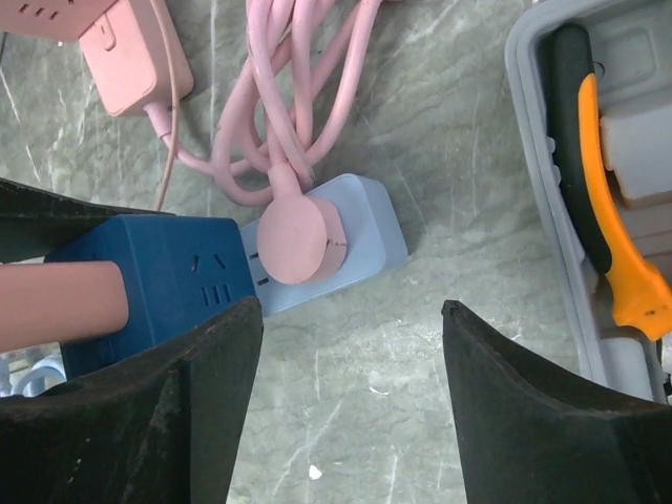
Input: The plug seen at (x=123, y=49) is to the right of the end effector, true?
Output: no
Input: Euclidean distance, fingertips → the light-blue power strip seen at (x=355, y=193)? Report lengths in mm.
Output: 54 millimetres, roughly.
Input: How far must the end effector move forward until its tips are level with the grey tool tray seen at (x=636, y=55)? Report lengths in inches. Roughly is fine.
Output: 3 inches forward.
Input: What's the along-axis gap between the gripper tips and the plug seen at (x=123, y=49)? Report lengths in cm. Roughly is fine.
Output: 14 centimetres.
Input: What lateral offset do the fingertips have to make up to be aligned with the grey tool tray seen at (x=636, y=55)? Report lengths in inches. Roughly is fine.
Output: Best guess: 4 inches to the right.
